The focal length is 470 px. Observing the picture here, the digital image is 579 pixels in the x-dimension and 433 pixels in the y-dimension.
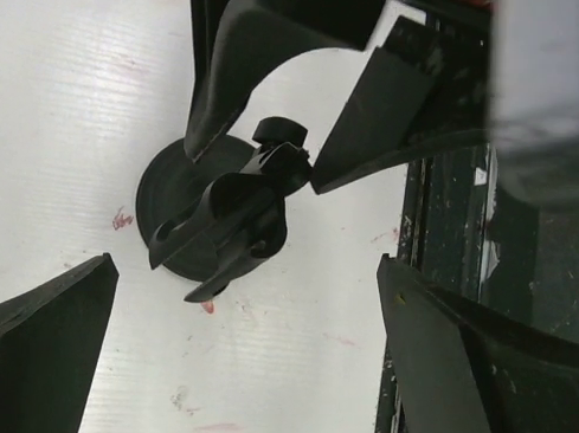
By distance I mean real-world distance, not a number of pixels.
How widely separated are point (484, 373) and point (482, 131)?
0.261 feet

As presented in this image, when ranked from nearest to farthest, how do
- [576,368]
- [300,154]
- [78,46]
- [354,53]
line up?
[576,368]
[300,154]
[78,46]
[354,53]

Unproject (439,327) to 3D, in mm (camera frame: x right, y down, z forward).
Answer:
(32, 23, 99)

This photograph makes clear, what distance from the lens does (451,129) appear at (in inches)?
5.58

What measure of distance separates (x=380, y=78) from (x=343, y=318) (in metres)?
0.260

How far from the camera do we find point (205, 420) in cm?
35.5

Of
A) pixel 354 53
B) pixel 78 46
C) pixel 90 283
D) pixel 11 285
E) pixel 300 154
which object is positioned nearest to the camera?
pixel 90 283

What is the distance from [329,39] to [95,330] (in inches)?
3.97

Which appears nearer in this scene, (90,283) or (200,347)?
(90,283)

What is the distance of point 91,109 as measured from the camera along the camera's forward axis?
0.337m

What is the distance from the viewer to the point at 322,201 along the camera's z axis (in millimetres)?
393

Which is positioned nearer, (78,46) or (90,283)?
(90,283)

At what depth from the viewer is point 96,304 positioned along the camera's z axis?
0.130 metres

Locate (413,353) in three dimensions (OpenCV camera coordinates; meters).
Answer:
(0.031, 0.034, 0.117)

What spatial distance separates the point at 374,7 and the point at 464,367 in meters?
0.067

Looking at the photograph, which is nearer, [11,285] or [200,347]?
[11,285]

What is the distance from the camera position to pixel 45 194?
12.78 inches

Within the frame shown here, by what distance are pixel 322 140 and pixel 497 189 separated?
182mm

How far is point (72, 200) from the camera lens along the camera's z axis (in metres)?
0.330

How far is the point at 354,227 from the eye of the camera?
0.402m

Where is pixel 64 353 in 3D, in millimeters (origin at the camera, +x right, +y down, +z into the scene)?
(-54, 33, 109)

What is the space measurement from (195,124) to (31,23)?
10.07 inches

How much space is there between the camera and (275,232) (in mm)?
170
